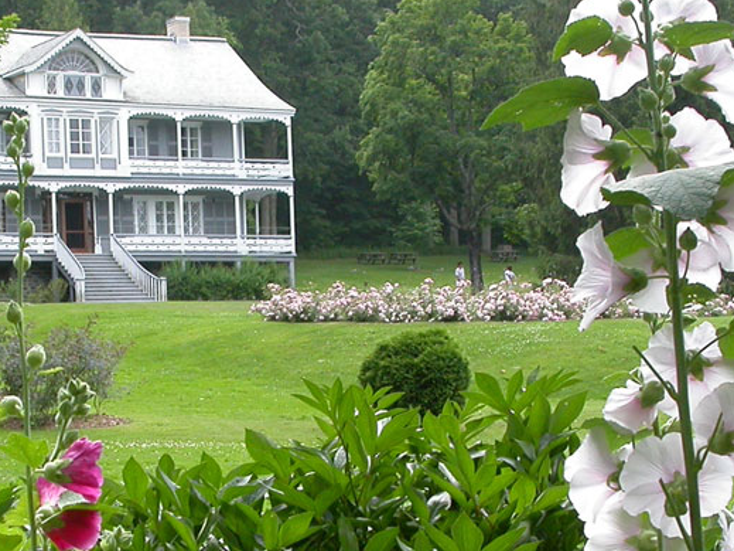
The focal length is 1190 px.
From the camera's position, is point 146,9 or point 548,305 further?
point 146,9

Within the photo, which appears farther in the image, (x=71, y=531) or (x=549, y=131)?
(x=549, y=131)

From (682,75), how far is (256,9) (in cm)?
5832

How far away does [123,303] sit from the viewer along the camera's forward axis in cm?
2979

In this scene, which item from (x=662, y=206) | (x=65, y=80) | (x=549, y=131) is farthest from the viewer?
(x=65, y=80)

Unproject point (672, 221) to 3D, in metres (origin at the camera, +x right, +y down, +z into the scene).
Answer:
(0.22, -0.04, 0.91)

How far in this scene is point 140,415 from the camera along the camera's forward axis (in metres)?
14.6

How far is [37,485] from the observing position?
1.04 m

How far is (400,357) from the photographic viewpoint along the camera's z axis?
12.8 m

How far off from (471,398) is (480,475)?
0.23m

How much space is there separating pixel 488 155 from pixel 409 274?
19.3 feet

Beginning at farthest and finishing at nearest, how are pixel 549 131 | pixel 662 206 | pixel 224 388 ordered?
pixel 549 131, pixel 224 388, pixel 662 206

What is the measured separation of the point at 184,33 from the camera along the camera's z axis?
43.7 metres

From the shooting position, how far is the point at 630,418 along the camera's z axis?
103cm

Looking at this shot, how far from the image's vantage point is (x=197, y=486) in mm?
2265

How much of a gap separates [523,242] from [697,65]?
50.0 meters

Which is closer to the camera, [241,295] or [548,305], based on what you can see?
[548,305]

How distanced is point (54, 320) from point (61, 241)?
12.7 metres

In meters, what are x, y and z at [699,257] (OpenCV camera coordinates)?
(0.26, -0.01, 0.98)

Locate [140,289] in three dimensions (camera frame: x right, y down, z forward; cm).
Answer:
(-682, 41, 3537)

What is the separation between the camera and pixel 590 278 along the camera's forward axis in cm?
101

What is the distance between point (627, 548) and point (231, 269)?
38.4 meters

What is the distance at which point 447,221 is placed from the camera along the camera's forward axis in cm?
4876
